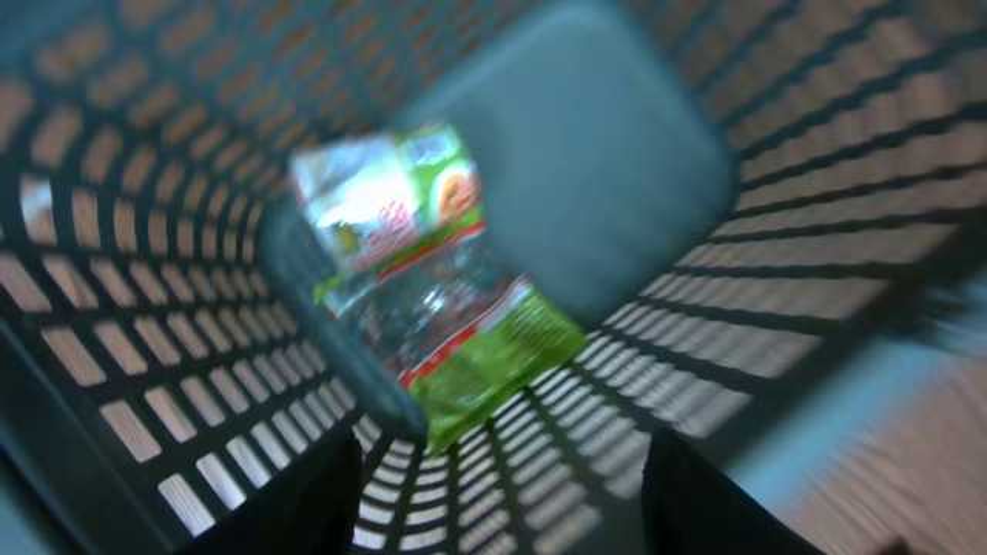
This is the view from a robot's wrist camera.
(1) Teleop check — nudging the hand 60 cm forward, would it still be short of the basket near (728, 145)?
A. Yes
B. No
Solution: B. No
(2) Please report the left/right offset of the basket from the gripper.
A. left by 18 cm
B. right by 18 cm
Solution: B. right by 18 cm
